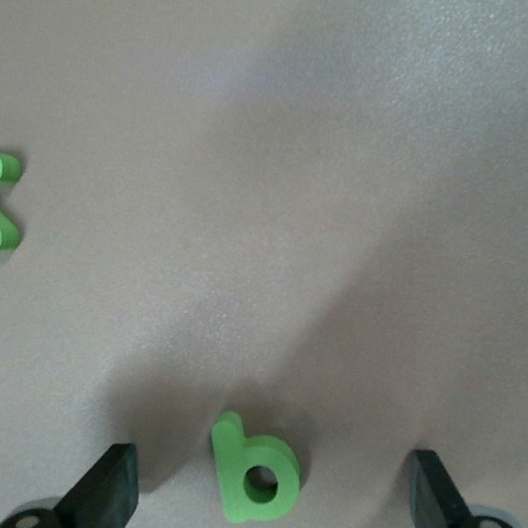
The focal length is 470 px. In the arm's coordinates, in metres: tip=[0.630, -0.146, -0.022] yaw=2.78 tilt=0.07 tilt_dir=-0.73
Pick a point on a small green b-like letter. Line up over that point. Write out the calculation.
Small green b-like letter: pixel (240, 452)
Spot straight below the gripper: (274, 471)
Error right in the image: about -0.006 m
Error up in the image: about 0.017 m
Image right, in the arm's axes = (cos(yaw), sin(yaw)) = (cos(2.78), sin(2.78)) = (-0.935, 0.354)
Image up, in the arm's axes = (-sin(yaw), cos(yaw)) = (-0.354, -0.935)
Move = error right * image right + error up * image up = -0.006 * (-0.935, 0.354) + 0.017 * (-0.354, -0.935) = (0.000, -0.018) m
Goal = tip + move = (0.630, -0.146) + (0.000, -0.018) = (0.630, -0.164) m
Length of the move = sqrt(0.000^2 + (-0.018)^2) = 0.018 m
Lined up before moving (within 0.02 m)? 0.018 < 0.02, so yes
